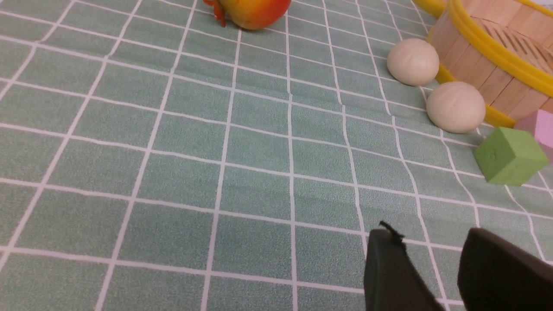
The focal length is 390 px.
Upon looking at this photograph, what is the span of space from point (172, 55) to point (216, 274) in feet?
0.637

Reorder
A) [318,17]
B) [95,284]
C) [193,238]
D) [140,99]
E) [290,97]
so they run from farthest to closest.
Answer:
1. [318,17]
2. [290,97]
3. [140,99]
4. [193,238]
5. [95,284]

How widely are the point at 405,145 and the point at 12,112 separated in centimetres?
28.3

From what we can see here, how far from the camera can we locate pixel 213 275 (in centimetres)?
20.3

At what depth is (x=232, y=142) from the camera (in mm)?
273

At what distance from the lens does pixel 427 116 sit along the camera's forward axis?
371mm

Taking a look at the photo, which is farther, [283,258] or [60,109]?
[60,109]

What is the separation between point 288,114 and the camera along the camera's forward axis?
1.026ft

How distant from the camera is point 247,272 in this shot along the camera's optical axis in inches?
8.25

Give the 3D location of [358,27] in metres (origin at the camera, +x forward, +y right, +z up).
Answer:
(0.458, 0.094, 0.156)

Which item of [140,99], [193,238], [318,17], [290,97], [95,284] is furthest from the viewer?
[318,17]

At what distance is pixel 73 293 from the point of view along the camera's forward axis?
178 mm

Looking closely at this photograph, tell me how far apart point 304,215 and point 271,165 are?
0.143 ft

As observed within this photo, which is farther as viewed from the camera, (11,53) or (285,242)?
(11,53)

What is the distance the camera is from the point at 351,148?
0.306 metres

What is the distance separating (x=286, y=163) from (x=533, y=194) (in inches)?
8.62

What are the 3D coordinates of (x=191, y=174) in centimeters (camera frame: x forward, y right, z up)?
(24.3, -5.4, -0.9)

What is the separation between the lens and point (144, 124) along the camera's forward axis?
260mm

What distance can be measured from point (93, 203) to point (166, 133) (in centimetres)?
6.9

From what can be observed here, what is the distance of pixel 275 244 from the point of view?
22.6cm

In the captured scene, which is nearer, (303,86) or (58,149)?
(58,149)

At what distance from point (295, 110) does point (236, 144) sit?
70 millimetres

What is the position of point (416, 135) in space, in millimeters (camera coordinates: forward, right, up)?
(342, 120, 21)
